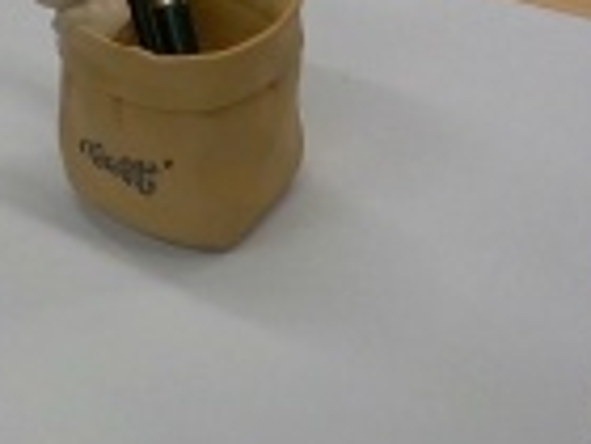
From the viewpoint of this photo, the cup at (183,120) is 27 centimeters away.
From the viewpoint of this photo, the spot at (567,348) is 28 centimeters away.
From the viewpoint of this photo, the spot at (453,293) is 30 centimeters away.
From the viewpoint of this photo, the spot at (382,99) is 38 centimeters away.
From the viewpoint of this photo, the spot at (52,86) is 38 centimeters away.
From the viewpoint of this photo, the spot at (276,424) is 26 centimeters away.
